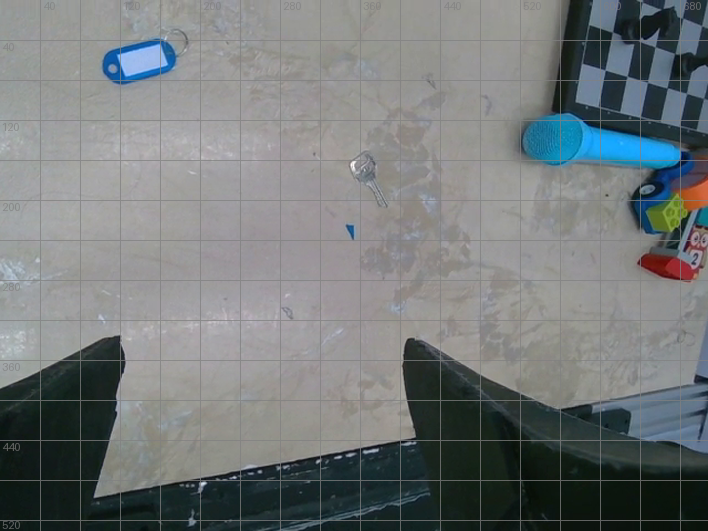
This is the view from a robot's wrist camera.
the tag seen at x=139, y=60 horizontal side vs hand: left
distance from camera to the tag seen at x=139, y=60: 31.7 cm
